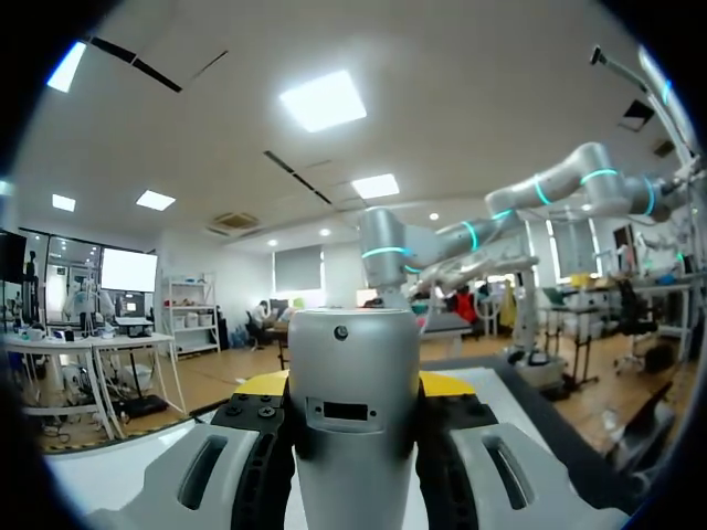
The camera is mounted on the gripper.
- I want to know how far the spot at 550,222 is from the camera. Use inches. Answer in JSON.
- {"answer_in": 161.2}
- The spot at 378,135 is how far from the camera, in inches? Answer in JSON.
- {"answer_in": 85.7}
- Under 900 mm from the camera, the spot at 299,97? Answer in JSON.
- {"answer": false}
